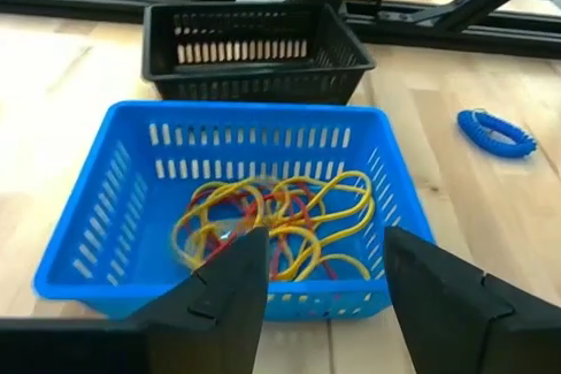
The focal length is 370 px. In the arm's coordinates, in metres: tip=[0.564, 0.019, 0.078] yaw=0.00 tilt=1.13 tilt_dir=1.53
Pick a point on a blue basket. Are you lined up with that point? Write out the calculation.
Blue basket: at (173, 146)
Spot straight below the gripper: (312, 308)
Gap right in the image ≈ -0.076 m
Gap up in the image ≈ 0.099 m
Image right, in the arm's axes = (cos(yaw), sin(yaw)) = (cos(0.00), sin(0.00)) = (1.000, 0.000)
Image up, in the arm's axes = (-sin(yaw), cos(yaw)) = (0.000, 1.000)
Move = gap right × image right + gap up × image up = -0.076 × (1.000, 0.000) + 0.099 × (0.000, 1.000) = (-0.076, 0.099) m
Goal = tip + move = (0.564, 0.019) + (-0.076, 0.099) = (0.488, 0.118) m
Distance to move = √((-0.076)² + 0.099²) = 0.125 m
Lined up (within 0.02 m)? 0.125 ≥ 0.02, so no
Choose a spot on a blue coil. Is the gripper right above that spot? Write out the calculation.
Blue coil: at (479, 123)
Spot straight below the gripper: (312, 308)
Gap right in the image ≈ 0.150 m
Gap up in the image ≈ 0.182 m
Image right, in the arm's axes = (cos(yaw), sin(yaw)) = (cos(0.00), sin(0.00)) = (1.000, 0.000)
Image up, in the arm's axes = (-sin(yaw), cos(yaw)) = (0.000, 1.000)
Move = gap right × image right + gap up × image up = 0.150 × (1.000, 0.000) + 0.182 × (0.000, 1.000) = (0.150, 0.182) m
Goal = tip + move = (0.564, 0.019) + (0.150, 0.182) = (0.714, 0.201) m
Distance to move = √(0.150² + 0.182²) = 0.236 m
Lined up (within 0.02 m)? 0.236 ≥ 0.02, so no
